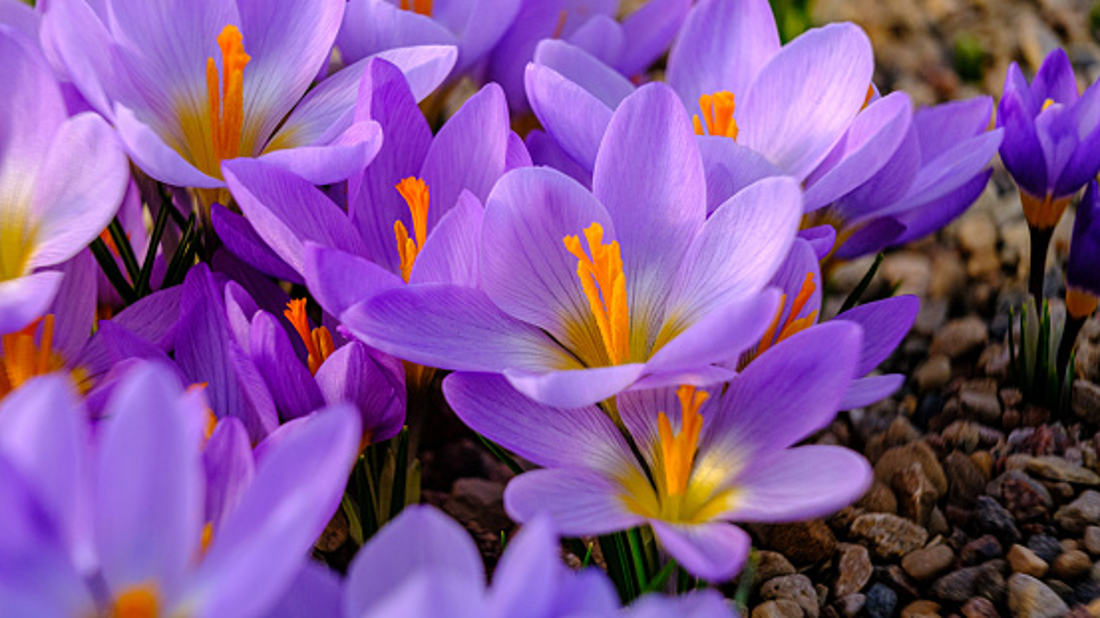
How far away from the viewer does the purple crocus flower at (x=611, y=283) sit? -> 243 millimeters
How wide is the lilac petal at (x=651, y=193) from the gripper's point of view? -> 15 millimeters
Report the longest visible dimension of the purple crocus flower at (x=611, y=283). -> 62 millimeters
So how long's the small stone at (x=890, y=533)? -> 12 millimeters
How long would a straight line from the purple petal at (x=452, y=330) to the small stone at (x=890, y=533) be? -> 97 millimeters
How far do you reckon the orange stamen at (x=605, y=289) is from the purple crocus flower at (x=611, y=283)? -> 1 millimeter
